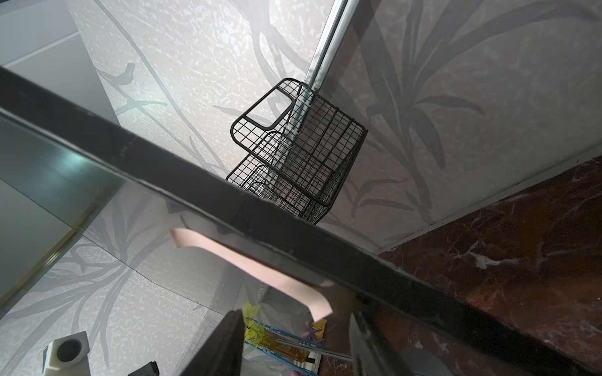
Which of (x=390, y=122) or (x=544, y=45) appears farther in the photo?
(x=390, y=122)

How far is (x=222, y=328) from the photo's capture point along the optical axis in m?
0.079

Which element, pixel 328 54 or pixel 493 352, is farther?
pixel 328 54

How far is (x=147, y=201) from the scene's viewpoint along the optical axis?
0.083m

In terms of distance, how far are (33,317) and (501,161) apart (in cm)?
129.1

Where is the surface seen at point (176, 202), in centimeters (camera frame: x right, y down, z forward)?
(-4.2, 0.5, 7.4)

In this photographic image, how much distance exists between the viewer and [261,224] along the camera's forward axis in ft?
0.257

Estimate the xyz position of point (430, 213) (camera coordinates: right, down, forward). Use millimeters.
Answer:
(305, 57, 538)

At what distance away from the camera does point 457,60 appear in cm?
32.3

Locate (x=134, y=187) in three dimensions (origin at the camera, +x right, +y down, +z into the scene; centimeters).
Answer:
(-5.8, 0.0, 7.6)

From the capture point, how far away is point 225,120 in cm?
56.4

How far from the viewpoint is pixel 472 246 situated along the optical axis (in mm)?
409

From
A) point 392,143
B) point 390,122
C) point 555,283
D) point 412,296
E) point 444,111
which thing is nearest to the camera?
point 412,296

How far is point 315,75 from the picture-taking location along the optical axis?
36.4 centimetres

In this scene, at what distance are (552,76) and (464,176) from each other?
0.591ft

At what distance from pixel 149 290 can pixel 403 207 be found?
0.899 m

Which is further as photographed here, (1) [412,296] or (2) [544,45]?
(2) [544,45]

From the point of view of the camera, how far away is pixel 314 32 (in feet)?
1.174

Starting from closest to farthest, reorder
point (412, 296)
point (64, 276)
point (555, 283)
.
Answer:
point (412, 296), point (555, 283), point (64, 276)

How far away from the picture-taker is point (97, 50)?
537 millimetres

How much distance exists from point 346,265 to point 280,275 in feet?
0.095

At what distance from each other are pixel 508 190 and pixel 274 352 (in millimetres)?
758

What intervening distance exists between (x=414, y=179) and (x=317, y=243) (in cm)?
47.3
